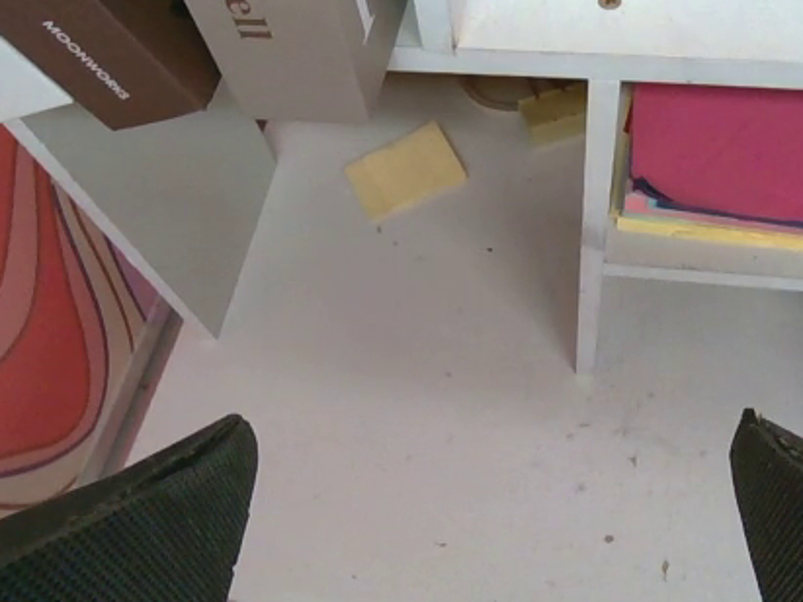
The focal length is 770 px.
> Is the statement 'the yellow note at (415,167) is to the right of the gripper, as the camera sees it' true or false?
false
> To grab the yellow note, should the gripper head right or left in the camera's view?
left
